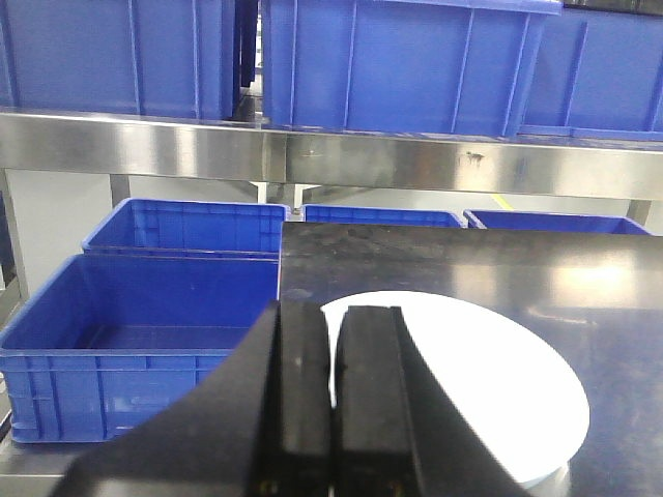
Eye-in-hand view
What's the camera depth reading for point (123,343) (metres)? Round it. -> 1.03 metres.
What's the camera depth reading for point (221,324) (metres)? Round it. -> 1.10 metres.
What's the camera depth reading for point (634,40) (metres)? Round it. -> 0.71 metres.
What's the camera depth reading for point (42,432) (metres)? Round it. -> 0.78 metres.
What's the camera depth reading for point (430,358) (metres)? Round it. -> 0.36 metres.
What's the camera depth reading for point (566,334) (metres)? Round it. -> 0.40 metres.
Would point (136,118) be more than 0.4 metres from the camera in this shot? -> Yep.
